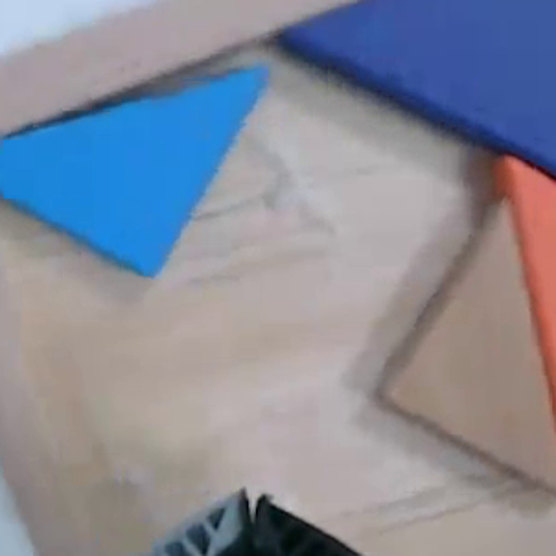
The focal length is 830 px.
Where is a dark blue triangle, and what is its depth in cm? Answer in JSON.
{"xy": [525, 45], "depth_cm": 11.2}
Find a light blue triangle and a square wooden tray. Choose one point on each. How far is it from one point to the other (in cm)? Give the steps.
Light blue triangle: at (120, 173), depth ≈ 11.7 cm
Square wooden tray: at (137, 398), depth ≈ 13.0 cm
Gap across the image ≈ 3.2 cm
Depth gap = 13.0 − 11.7 = 1.3 cm
Distance = √(gap across the image² + depth gap²) = √(3.2² + 1.3²) = 3.5 cm
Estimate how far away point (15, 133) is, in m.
0.117
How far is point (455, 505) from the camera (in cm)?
13.1
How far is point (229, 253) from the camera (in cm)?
12.4
